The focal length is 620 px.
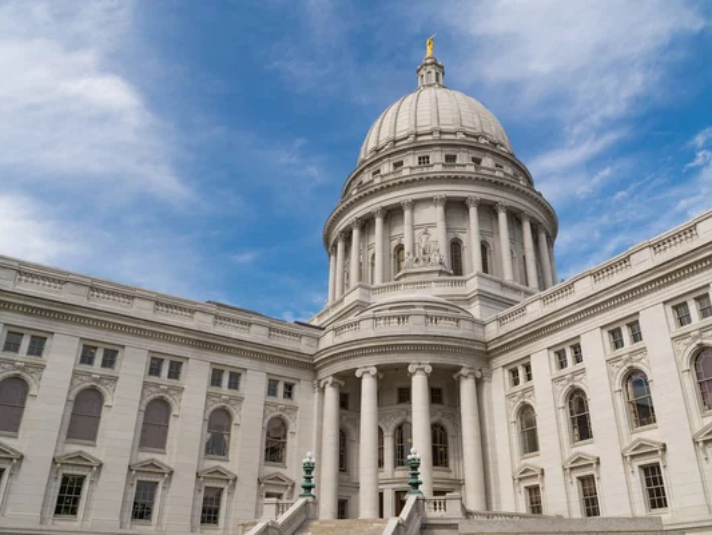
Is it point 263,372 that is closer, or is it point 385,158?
point 263,372

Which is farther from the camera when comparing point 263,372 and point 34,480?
point 263,372

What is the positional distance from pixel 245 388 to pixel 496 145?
38.9m

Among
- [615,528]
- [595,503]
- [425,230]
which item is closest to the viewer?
[615,528]

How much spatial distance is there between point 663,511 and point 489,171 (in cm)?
3630

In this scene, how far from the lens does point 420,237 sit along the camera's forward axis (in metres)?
55.2

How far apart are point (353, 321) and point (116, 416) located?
14467mm

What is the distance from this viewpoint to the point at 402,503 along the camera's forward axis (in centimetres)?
3641

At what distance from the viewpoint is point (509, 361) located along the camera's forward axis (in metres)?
36.6

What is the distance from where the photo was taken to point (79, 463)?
102 ft

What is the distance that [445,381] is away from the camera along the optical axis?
3951 cm

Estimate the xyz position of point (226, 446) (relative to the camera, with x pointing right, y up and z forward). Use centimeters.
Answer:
(-737, -1015, 3552)

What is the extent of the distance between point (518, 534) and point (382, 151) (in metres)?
46.1

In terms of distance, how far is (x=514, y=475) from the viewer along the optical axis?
3395 cm

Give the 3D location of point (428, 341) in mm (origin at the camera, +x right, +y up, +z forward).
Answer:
(4211, -4323, 36411)

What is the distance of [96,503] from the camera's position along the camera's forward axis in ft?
101

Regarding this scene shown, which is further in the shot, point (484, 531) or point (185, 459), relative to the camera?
point (185, 459)

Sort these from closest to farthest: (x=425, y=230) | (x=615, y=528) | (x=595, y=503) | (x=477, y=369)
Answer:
(x=615, y=528)
(x=595, y=503)
(x=477, y=369)
(x=425, y=230)

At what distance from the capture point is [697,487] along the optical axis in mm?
24967

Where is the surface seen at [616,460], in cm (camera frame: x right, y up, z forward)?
(1196, -886, 2865)

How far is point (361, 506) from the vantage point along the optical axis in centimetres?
3338

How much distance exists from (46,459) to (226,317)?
491 inches

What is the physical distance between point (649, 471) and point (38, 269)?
32.0 m
